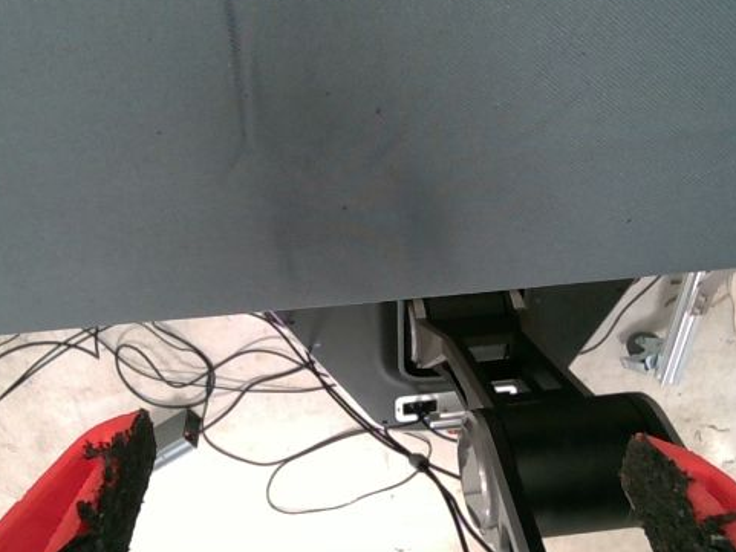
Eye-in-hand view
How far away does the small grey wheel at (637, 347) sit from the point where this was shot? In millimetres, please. approx. 1351 mm
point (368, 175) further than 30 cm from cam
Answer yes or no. no
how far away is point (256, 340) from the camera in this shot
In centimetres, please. approx. 129.1 cm
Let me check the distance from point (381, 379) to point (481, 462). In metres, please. approx. 0.464 m
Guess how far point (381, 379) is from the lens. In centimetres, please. approx. 98.6 cm
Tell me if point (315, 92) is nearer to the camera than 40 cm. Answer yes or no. yes
